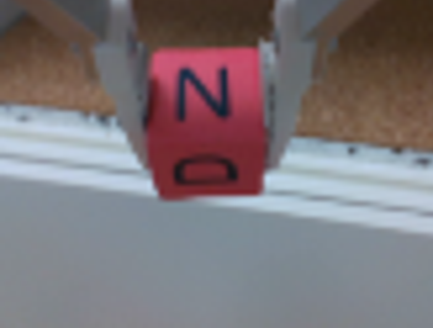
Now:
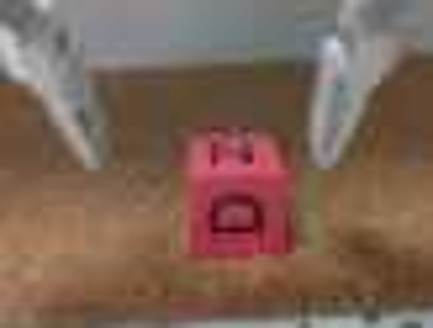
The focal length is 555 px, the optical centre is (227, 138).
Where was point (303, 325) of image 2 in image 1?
[349, 149]
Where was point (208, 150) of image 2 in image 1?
moved
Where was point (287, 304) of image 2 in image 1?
[342, 136]
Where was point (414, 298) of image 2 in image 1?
[426, 146]
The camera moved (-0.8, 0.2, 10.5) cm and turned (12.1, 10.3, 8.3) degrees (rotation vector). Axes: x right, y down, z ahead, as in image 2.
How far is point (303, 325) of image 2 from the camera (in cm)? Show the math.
Same point in image 1: (349, 149)
Lens distortion: small
Without the rotation = (349, 149) rotated by (-12.1, -10.3, -8.3) degrees = (258, 256)
Disparity in y = 256 - 325 = -69 px
Pixels from centre = 256 - 138 = 118 px
Depth = (focal length * move down - pixels from centre * move ahead) / disparity = (555 * 0.2 - 118 * 10.5) / (-69) = (111 - 1239) / (-69) = -1128 / (-69) = 16.3 cm
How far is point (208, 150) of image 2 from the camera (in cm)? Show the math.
Same point in image 1: it moved, so can't triangulate
Depth by eye: about 20.6 cm
